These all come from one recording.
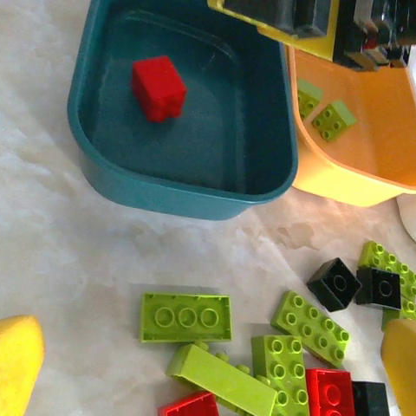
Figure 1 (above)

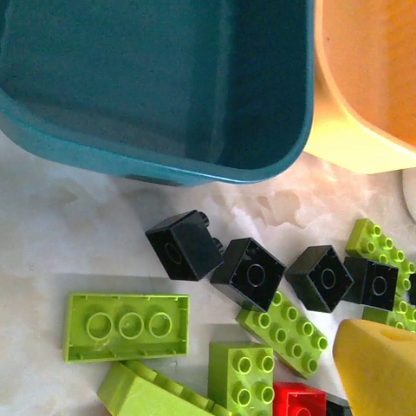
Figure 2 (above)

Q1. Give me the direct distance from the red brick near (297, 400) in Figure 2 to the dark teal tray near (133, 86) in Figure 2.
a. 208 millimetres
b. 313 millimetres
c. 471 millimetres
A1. a

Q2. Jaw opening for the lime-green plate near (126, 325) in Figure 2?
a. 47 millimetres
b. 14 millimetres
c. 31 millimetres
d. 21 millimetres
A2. c

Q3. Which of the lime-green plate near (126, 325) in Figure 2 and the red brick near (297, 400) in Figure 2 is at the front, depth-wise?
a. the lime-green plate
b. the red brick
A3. a

